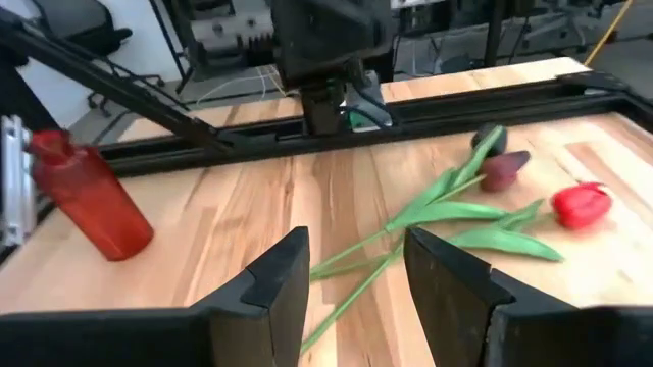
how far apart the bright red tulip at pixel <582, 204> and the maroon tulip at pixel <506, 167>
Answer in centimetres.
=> 6.8cm.
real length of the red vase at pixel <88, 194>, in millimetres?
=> 139mm.
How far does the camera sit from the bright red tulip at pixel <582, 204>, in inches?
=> 10.8in.
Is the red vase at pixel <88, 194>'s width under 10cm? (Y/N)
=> Y.
